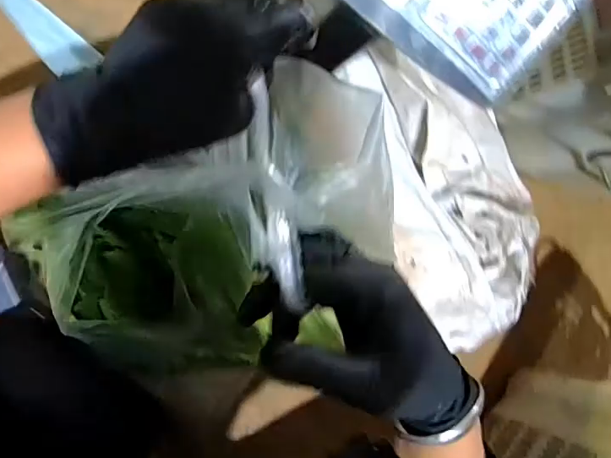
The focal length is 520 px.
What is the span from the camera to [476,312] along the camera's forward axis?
767 millimetres

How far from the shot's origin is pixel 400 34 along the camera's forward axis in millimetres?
410

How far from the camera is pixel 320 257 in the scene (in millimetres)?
260

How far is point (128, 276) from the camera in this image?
382 millimetres

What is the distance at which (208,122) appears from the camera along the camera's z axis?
23.0 cm

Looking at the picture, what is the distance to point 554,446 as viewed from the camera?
64.3 cm

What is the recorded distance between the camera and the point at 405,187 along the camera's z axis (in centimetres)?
72.2

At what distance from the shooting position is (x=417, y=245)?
0.730 meters

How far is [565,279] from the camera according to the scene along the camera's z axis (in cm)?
90.0
